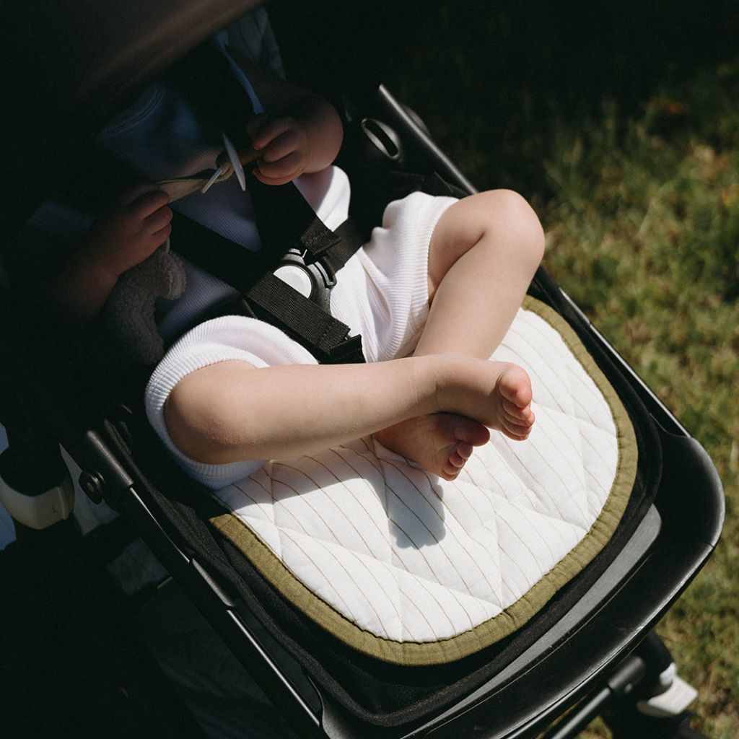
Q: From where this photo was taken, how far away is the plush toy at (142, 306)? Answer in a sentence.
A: The distance between the lens and the plush toy at (142, 306) is 91.1 cm.
